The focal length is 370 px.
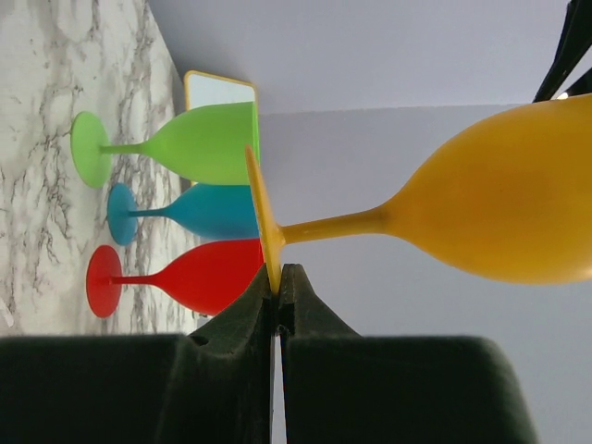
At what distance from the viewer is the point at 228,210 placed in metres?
0.394

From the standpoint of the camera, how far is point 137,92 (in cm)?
48.8

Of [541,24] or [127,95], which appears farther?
[541,24]

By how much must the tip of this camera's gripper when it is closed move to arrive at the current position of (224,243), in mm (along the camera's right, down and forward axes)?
(-68, 2, 224)

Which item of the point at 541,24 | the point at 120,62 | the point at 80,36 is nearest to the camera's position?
the point at 80,36

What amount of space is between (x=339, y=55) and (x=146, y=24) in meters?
0.378

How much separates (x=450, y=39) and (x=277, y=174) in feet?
1.531

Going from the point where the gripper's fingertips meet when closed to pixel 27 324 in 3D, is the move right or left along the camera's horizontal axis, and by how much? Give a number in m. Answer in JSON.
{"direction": "left", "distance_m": 0.190}

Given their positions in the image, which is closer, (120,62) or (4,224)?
(4,224)

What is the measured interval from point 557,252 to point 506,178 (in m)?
0.033

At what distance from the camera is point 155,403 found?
0.030 metres

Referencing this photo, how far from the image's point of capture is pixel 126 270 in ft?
1.419

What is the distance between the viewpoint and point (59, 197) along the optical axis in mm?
307

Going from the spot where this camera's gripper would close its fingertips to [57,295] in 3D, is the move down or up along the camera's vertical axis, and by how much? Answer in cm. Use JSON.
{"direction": "down", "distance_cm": 4.1}

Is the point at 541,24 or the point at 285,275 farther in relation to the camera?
the point at 541,24

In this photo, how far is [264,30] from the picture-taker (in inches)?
26.21

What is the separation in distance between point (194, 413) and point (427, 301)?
85.7 centimetres

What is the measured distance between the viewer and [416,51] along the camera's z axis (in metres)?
0.741

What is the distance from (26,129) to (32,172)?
3.2cm

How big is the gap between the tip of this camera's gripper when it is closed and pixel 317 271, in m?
0.695

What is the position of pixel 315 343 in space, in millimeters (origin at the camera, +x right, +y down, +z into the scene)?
(2, 11, 34)

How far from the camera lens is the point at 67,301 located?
311 millimetres

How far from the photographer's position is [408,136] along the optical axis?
3.044ft

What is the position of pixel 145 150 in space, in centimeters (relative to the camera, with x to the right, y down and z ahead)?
(-14.9, -7.2, 35.6)

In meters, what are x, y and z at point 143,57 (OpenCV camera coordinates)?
(-0.221, -0.238, 0.517)

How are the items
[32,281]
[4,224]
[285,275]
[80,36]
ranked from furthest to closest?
[80,36] → [32,281] → [4,224] → [285,275]

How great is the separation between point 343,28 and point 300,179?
1.148ft
